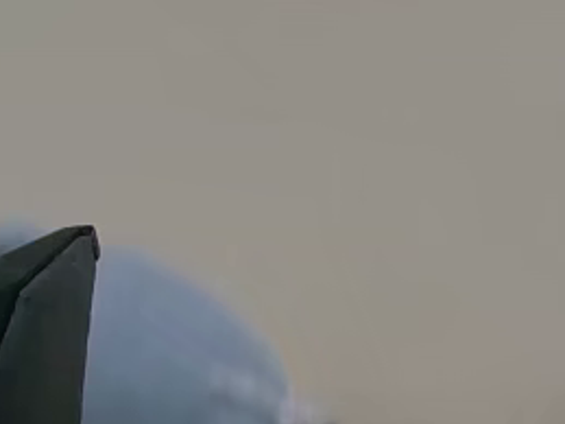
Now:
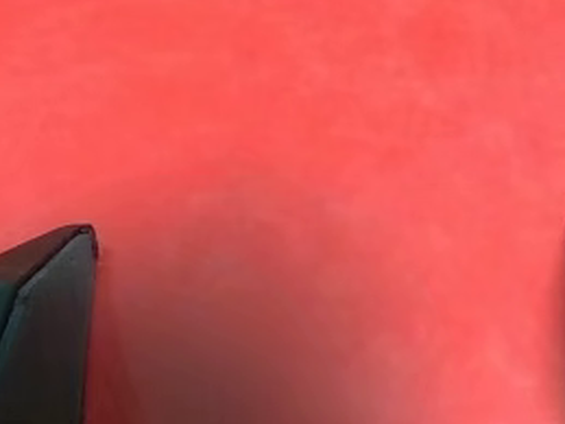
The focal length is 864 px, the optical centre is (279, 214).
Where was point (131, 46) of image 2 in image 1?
out of view
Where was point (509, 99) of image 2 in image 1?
out of view
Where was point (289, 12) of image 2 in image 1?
out of view
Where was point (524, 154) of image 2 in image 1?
out of view
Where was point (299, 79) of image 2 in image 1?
out of view
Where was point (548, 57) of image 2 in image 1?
out of view
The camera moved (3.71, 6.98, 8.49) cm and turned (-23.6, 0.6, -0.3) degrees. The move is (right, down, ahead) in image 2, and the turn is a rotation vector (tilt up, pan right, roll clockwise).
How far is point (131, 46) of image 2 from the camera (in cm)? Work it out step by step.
Same point in image 1: out of view, so can't triangulate
Depth ≈ 13.5 cm
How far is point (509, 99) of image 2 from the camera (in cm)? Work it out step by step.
Same point in image 1: out of view, so can't triangulate
Depth ≈ 13.3 cm
